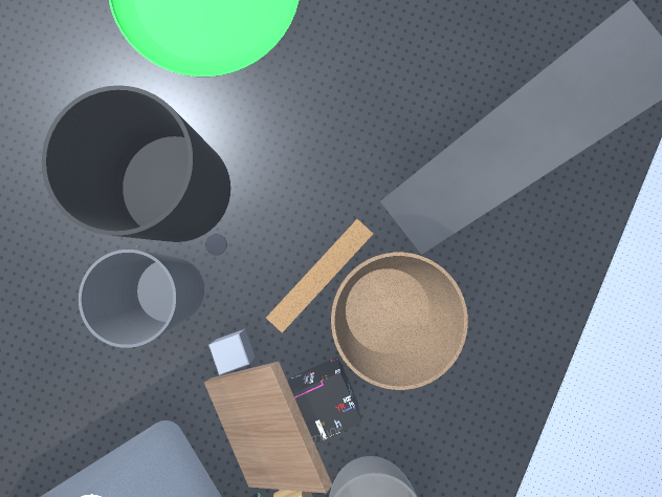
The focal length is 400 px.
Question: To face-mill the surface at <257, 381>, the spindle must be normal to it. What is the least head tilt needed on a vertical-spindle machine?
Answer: 40°

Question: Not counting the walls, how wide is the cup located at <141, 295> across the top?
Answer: 6.4 centimeters

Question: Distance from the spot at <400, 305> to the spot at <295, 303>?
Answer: 9.3 centimeters

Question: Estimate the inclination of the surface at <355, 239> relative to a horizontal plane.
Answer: 0°

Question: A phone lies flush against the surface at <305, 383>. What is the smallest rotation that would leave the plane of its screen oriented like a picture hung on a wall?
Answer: 1°

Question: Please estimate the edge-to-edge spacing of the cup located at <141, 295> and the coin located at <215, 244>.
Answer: 1.8 centimeters

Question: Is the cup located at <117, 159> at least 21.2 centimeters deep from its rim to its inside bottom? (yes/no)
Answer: No

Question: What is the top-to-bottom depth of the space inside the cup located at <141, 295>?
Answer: 7.3 centimeters

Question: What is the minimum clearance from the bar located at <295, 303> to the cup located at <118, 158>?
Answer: 8.9 centimeters

